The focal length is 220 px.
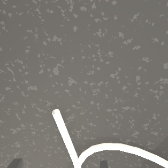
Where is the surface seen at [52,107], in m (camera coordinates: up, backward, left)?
(-0.017, -0.162, 0.022)

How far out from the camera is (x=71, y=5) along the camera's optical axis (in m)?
0.121

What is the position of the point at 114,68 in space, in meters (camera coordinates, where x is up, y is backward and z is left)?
(0.010, -0.136, -0.019)

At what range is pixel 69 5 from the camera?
12.1cm

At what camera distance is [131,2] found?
11.4cm

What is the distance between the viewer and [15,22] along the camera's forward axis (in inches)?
5.21

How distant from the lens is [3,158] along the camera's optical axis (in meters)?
0.207

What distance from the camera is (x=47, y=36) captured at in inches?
5.24

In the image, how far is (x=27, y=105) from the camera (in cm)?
16.6

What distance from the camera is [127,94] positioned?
14.4 centimetres

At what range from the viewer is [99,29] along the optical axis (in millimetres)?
125
